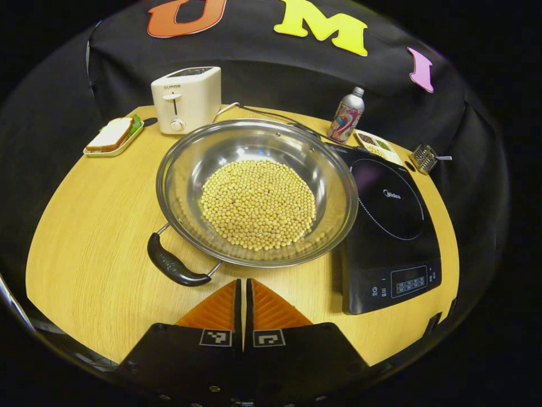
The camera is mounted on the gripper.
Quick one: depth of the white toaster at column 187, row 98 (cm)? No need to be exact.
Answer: 27 cm
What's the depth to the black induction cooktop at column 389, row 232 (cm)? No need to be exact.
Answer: 25 cm
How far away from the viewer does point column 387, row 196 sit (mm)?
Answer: 300 mm
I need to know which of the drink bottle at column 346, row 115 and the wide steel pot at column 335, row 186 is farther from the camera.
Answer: the drink bottle
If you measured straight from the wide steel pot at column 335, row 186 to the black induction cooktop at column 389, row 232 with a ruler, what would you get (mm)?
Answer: 128 mm
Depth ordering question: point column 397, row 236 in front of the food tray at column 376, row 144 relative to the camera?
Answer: yes
